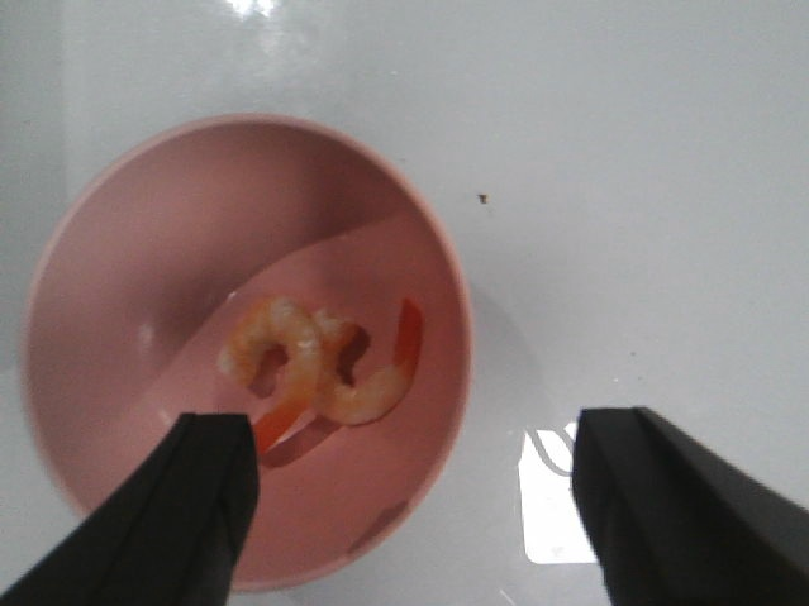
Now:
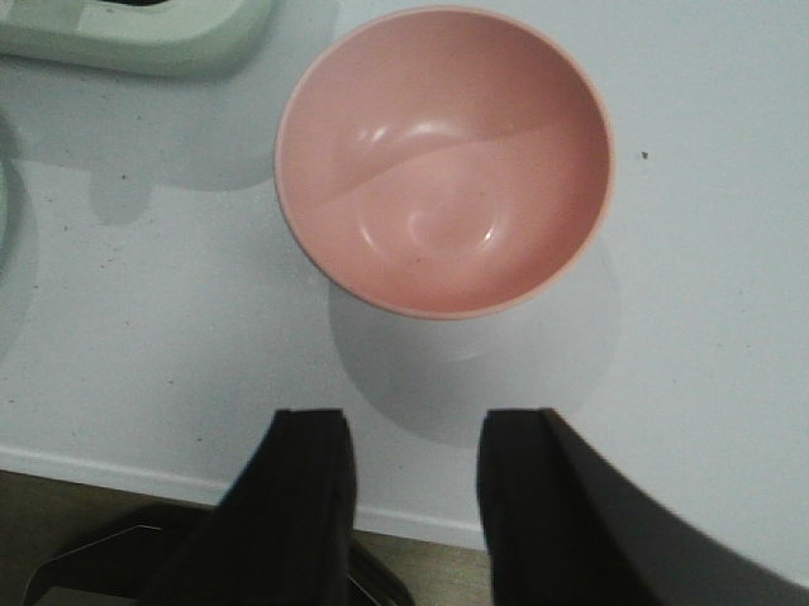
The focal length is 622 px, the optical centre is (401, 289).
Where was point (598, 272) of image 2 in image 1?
hidden
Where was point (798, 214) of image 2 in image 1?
[692, 226]
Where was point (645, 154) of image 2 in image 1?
[483, 198]
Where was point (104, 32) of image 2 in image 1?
out of view
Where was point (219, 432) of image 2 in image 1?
out of view
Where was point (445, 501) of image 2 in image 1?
out of view
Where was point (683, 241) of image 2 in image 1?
[551, 301]
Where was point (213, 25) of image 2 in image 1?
out of view
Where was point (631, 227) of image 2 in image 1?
[483, 298]
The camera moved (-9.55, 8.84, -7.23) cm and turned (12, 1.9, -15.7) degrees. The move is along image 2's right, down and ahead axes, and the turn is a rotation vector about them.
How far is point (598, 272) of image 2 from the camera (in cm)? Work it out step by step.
In image 1: hidden, so can't triangulate
Depth by eye ~ 29.5 cm
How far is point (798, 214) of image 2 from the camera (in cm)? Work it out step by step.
In image 1: (692, 226)
Lens distortion: small
With the camera's turn undone = (692, 226) rotated by (-12, -1.9, 15.7) degrees = (660, 434)
Parallax in y = 434 - 214 = 220 px
Pixels from centre = 434 - 289 = 145 px
Depth = (focal length * move down - pixels from centre * move ahead) / parallax = (622 * 8.84 - 145 * (-7.23)) / 220 = (5498.48 - (-1048.35)) / 220 = 6546.83 / 220 = 29.8 cm
